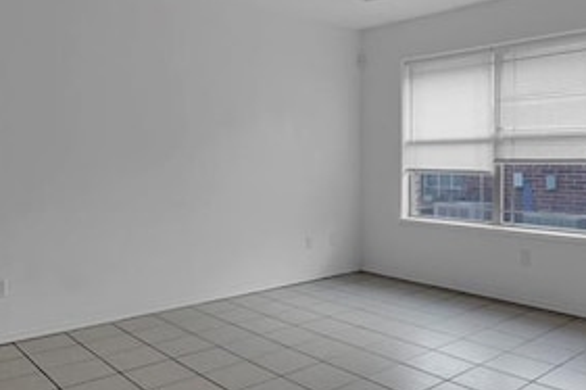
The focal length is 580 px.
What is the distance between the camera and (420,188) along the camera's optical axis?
19.3 feet

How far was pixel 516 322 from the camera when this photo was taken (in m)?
4.43

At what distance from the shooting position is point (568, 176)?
4680mm

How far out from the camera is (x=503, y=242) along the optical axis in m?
5.02

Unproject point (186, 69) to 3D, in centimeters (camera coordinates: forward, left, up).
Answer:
(491, 89, 107)

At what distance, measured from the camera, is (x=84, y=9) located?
434 centimetres

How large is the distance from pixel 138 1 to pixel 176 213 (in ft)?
5.76

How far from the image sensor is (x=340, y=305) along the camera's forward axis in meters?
5.00

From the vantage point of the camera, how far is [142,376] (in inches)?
139

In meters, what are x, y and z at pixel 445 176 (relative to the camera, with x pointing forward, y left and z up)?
(5.64, -1.50, 0.20)

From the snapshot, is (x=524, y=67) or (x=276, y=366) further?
(x=524, y=67)

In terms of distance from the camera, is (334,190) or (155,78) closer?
(155,78)

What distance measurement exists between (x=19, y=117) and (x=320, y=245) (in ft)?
10.0

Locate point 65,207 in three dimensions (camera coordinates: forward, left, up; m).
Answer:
(4.37, 1.66, -0.08)

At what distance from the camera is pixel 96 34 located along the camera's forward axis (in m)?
4.42

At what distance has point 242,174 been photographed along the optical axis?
17.5 ft

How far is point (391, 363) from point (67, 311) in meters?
2.39

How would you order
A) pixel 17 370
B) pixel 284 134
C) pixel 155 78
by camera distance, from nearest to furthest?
pixel 17 370, pixel 155 78, pixel 284 134

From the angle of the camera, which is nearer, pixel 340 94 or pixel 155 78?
pixel 155 78

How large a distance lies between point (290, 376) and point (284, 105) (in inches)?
111

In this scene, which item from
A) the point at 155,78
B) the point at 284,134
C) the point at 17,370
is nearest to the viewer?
the point at 17,370

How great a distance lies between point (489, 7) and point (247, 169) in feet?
8.57

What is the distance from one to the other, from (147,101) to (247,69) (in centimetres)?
103
